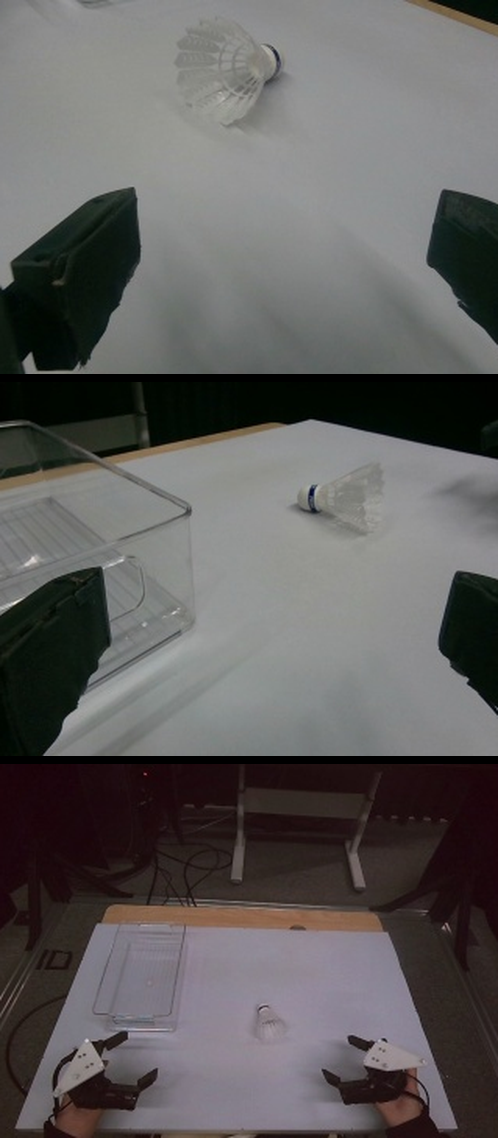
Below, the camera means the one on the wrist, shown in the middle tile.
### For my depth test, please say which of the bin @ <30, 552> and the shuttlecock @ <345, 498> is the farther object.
the shuttlecock

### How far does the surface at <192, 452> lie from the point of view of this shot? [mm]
488 mm

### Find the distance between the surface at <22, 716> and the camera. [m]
0.057 m

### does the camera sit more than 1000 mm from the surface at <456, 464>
no

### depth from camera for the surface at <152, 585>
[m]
0.168 m

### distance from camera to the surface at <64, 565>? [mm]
115 mm

